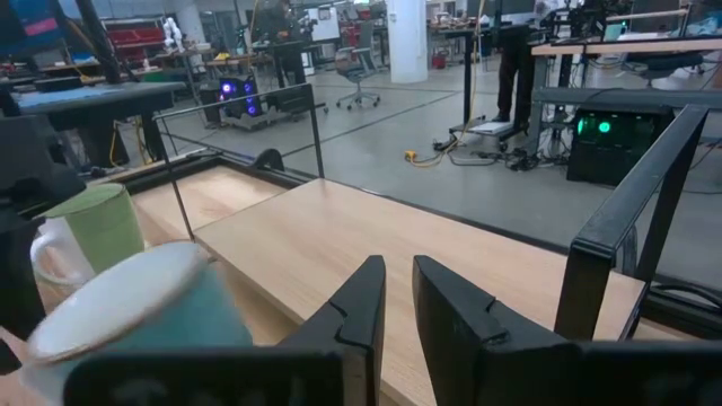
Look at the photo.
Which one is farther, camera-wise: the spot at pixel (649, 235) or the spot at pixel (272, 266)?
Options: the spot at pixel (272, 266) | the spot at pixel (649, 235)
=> the spot at pixel (272, 266)
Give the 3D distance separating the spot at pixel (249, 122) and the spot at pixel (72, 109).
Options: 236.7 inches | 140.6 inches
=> 140.6 inches
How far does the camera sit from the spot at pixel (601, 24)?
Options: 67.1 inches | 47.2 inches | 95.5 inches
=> 95.5 inches
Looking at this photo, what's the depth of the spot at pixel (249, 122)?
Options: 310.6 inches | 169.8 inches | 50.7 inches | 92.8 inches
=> 169.8 inches
